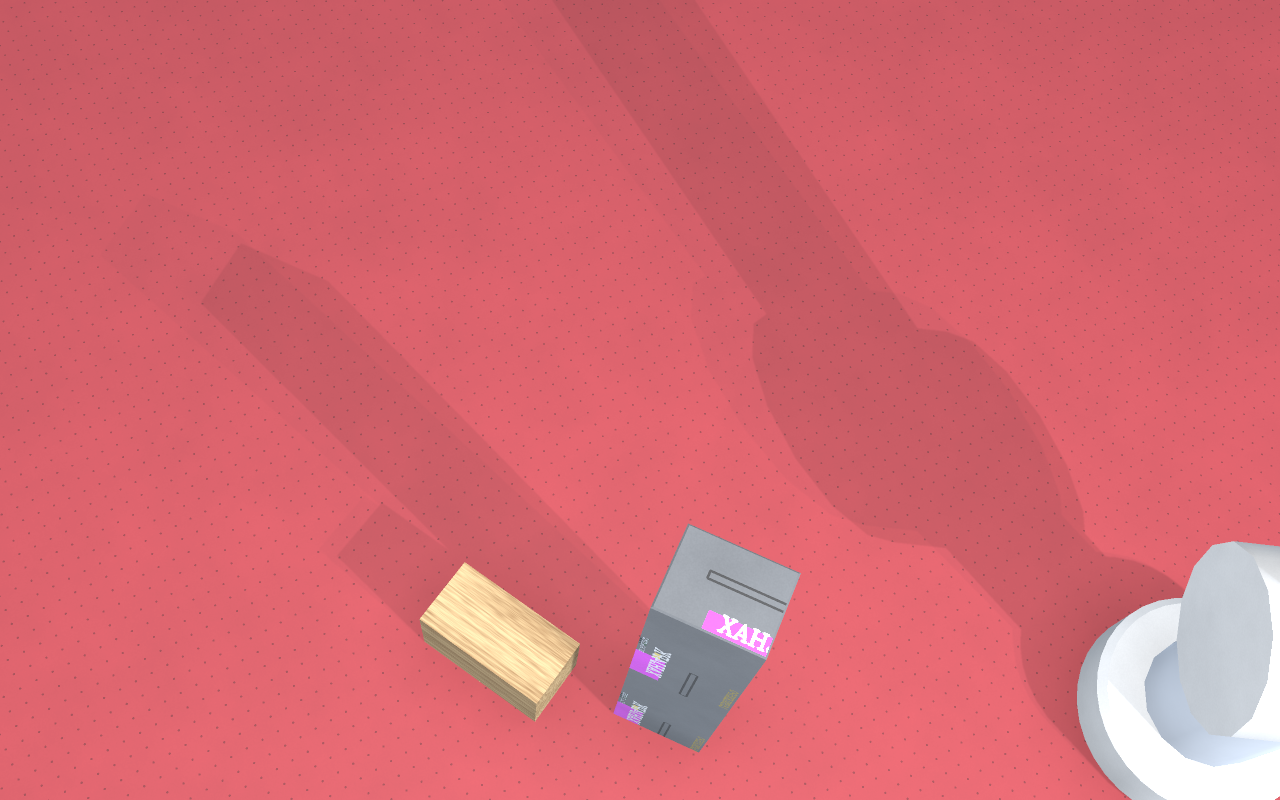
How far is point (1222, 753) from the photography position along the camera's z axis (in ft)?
2.152

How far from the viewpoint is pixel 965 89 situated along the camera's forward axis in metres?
0.890

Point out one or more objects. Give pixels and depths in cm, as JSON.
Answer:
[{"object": "block", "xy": [499, 641], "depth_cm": 66.3}]

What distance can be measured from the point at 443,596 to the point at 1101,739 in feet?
1.137

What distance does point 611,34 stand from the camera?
2.895 feet

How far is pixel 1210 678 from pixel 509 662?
1.065 ft

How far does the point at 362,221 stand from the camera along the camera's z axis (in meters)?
0.806

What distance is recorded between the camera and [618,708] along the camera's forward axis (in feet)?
2.237

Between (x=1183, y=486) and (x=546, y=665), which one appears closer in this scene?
(x=546, y=665)

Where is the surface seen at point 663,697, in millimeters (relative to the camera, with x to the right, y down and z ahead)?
(11, 139, 625)

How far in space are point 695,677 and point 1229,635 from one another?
0.769 ft

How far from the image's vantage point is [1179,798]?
0.671m

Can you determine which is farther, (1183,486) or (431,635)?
(1183,486)

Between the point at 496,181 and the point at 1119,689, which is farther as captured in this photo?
the point at 496,181

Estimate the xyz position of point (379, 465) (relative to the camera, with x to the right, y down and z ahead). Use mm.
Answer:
(-145, 36, 743)

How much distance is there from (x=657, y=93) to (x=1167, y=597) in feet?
1.430

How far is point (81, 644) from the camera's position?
688 millimetres

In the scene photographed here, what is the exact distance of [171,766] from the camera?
2.187 feet
